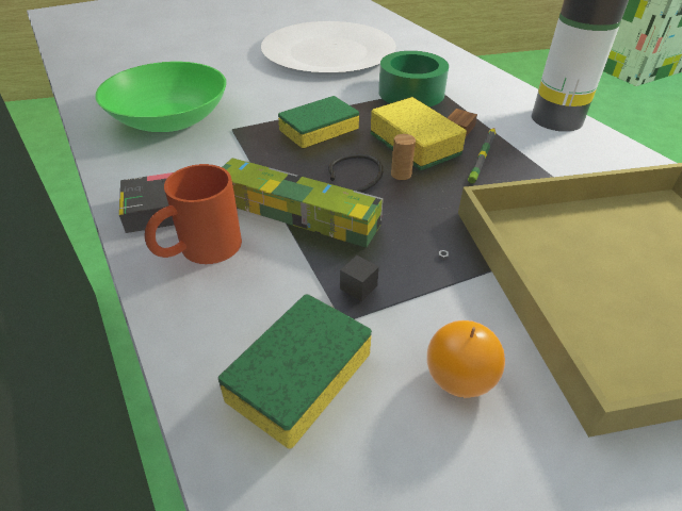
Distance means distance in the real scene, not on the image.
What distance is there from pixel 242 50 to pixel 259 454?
0.798 meters

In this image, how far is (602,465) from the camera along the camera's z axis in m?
0.381

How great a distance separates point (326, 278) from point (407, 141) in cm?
21.3

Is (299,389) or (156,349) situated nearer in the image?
(299,389)

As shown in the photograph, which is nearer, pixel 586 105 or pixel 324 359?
pixel 324 359

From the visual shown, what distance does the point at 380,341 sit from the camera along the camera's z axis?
18.30 inches

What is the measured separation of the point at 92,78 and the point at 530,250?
76.5cm

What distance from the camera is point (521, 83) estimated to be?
0.864m

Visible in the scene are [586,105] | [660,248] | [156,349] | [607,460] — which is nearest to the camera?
[607,460]

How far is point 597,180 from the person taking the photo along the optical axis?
597mm

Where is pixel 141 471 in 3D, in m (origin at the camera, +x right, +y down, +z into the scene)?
(-0.466, 0.503, 1.189)

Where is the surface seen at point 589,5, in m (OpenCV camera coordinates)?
(0.309, -0.311, 0.633)

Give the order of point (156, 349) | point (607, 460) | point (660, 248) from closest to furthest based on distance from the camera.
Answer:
point (607, 460) → point (156, 349) → point (660, 248)

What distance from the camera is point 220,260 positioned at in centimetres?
53.8

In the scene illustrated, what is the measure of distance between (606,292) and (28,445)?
1.897ft

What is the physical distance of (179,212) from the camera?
0.494 meters

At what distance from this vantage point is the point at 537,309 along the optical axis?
446 millimetres

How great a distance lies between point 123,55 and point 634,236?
88.9 centimetres

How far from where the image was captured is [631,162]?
2.253 ft

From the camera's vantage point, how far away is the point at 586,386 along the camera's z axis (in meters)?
0.389

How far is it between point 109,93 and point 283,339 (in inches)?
21.06

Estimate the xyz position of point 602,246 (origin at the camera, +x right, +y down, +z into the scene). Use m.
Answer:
(0.284, -0.010, 0.553)

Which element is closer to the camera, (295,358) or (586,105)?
(295,358)
